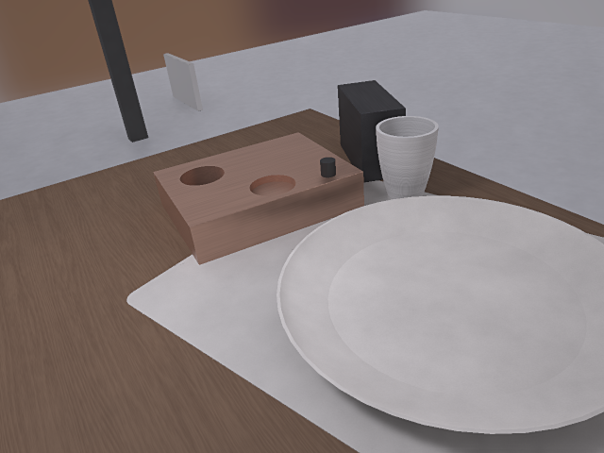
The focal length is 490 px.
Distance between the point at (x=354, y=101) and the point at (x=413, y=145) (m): 0.12
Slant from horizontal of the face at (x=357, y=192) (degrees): 90
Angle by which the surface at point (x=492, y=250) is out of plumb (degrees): 90
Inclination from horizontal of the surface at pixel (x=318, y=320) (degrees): 22
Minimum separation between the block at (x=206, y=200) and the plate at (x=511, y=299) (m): 0.03
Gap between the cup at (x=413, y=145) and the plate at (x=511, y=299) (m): 0.02
